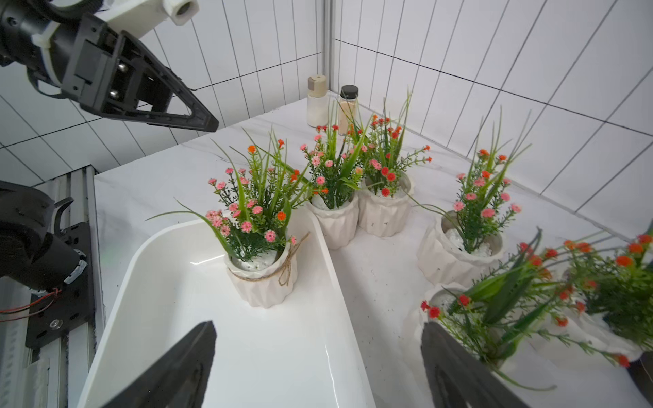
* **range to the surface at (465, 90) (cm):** 49.6
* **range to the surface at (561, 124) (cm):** 39.9
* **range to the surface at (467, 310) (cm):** 20.7
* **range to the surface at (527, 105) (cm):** 42.4
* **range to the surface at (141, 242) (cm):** 40.3
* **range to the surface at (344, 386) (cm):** 24.6
